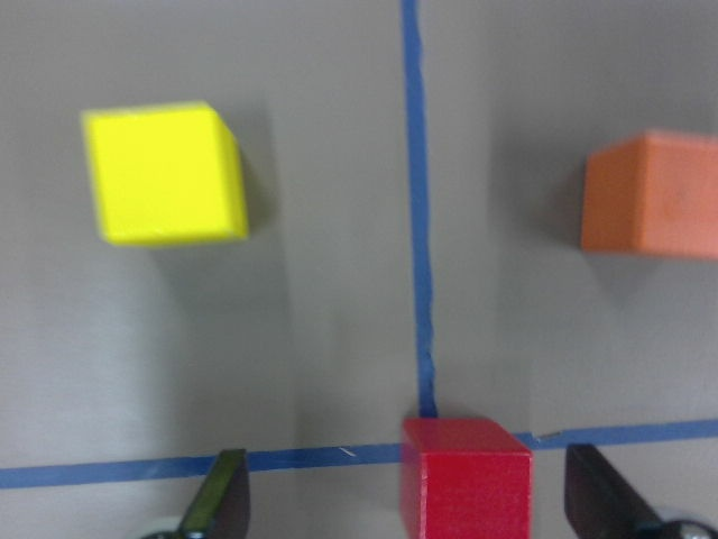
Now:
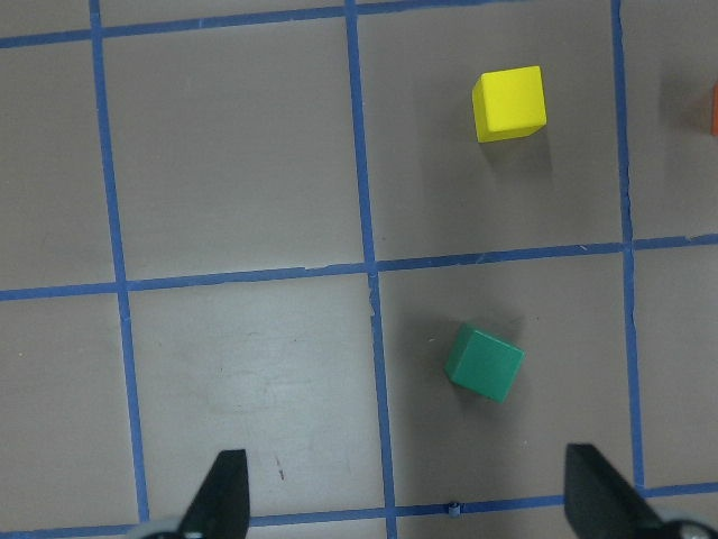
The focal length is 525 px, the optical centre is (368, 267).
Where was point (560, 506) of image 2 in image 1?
out of view
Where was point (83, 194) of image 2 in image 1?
out of view
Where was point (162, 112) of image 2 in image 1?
out of view
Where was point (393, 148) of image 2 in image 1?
out of view
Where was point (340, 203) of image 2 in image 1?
out of view
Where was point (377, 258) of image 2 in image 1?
out of view
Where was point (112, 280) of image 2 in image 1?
out of view
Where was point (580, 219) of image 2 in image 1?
[343, 398]
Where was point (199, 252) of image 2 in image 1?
out of view
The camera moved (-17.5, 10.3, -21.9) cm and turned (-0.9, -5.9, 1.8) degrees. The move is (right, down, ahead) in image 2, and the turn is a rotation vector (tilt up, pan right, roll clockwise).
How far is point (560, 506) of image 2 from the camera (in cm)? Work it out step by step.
Same point in image 1: out of view, so can't triangulate
Depth: about 50.5 cm
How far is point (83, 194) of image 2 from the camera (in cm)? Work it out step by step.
Same point in image 1: out of view, so can't triangulate
Depth: about 48.0 cm
